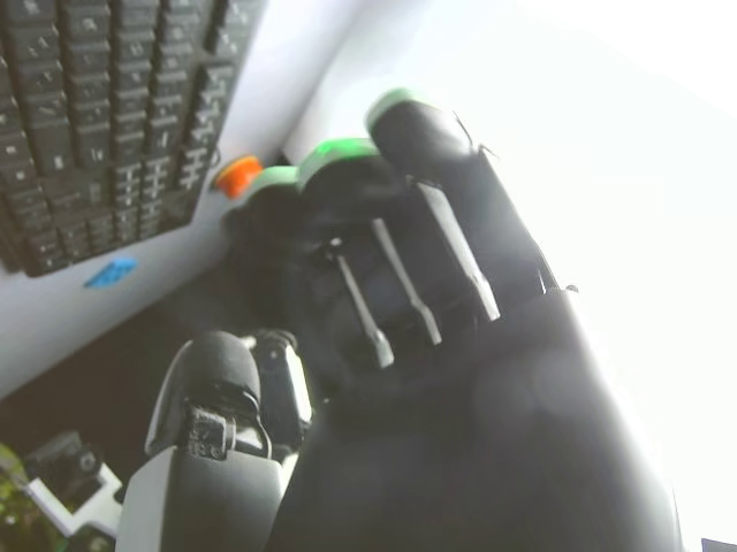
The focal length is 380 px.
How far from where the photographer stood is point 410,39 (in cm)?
36.2

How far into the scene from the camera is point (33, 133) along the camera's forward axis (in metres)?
0.18

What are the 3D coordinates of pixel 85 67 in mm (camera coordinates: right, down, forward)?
(-138, -102, 166)

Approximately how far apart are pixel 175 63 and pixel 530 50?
288 mm

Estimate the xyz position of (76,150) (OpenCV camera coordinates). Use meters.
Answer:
(-0.177, -0.080, 0.208)

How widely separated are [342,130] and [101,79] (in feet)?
0.96

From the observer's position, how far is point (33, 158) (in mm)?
195

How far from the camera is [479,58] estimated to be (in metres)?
0.35

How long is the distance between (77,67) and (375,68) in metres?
0.29

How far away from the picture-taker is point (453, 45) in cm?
35.2

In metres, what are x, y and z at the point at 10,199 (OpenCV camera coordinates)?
(-0.220, -0.054, 0.211)

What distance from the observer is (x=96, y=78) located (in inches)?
6.84

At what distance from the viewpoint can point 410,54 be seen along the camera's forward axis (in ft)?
1.21

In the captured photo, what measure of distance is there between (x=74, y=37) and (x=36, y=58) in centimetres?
1.7

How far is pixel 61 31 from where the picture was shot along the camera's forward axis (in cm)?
14.5

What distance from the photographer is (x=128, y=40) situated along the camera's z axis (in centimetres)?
16.6
